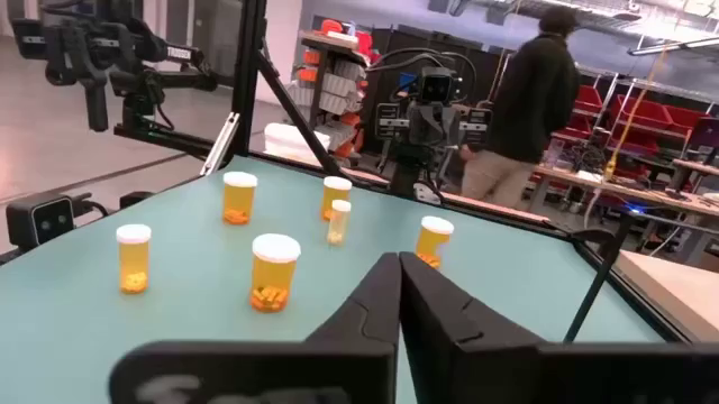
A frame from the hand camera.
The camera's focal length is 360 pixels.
What's the distance from the claw tips to the white cap @ x=275, y=247, in cm?
Answer:
25 cm
